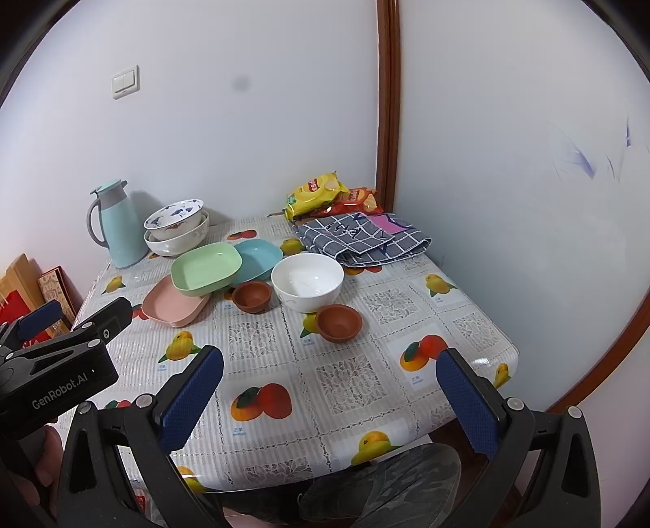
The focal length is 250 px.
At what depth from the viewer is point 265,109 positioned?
0.587m

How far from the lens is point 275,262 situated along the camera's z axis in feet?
1.701

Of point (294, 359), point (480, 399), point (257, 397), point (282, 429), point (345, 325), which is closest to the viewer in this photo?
point (480, 399)

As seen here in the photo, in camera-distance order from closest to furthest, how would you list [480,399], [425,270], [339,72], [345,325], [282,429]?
[480,399], [282,429], [345,325], [425,270], [339,72]

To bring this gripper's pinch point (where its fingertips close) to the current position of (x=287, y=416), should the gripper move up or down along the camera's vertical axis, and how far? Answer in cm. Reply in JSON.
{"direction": "down", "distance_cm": 13.9}

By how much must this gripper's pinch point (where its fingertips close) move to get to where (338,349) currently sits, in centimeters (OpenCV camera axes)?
(1.1, 7.1, 23.5)

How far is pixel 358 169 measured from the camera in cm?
80.3

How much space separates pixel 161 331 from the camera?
1.230ft

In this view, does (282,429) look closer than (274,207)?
Yes

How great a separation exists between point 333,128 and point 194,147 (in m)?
0.428

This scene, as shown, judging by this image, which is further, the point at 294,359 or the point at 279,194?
the point at 279,194

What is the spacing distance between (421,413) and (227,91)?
0.841 metres

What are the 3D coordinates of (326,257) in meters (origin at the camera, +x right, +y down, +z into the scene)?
(-0.007, -0.036, 0.457)

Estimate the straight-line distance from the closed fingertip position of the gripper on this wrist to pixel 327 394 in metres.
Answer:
0.212

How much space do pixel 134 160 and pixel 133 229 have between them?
214 millimetres

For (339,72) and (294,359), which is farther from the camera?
(339,72)

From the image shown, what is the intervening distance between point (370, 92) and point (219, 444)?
95.0 centimetres

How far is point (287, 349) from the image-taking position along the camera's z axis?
362mm

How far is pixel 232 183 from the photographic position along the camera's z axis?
67.9 cm

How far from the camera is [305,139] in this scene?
68.3 centimetres

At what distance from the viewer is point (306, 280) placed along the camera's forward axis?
468 millimetres

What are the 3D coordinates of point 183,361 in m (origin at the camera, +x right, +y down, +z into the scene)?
(-0.232, 0.133, 0.331)

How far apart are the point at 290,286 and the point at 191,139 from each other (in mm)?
530

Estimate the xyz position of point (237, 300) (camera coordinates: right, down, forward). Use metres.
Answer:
(-0.161, 0.041, 0.415)

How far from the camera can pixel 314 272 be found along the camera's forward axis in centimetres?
46.3

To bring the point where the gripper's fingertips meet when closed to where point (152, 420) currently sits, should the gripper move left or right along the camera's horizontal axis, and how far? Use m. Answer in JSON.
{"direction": "left", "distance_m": 0.059}

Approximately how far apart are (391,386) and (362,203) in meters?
0.492
